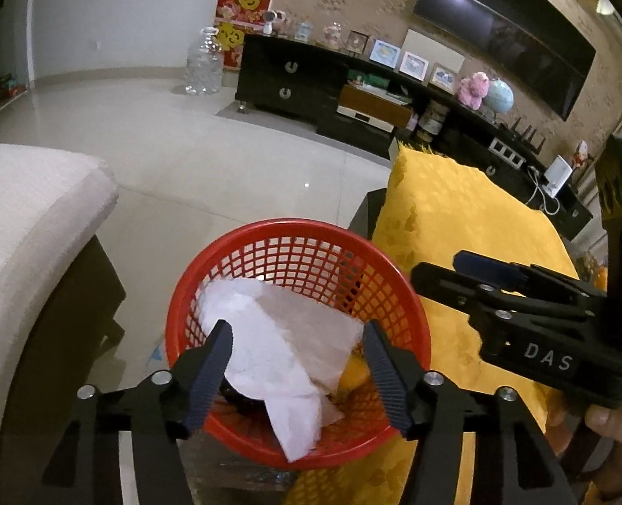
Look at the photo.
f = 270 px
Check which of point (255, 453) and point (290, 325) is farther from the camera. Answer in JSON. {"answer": "point (290, 325)"}
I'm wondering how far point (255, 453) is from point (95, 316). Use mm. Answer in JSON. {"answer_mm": 328}
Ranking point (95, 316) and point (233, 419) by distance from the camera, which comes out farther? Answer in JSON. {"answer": "point (95, 316)"}
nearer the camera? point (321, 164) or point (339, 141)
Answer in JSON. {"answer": "point (321, 164)"}
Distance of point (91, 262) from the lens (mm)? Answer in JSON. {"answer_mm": 266}
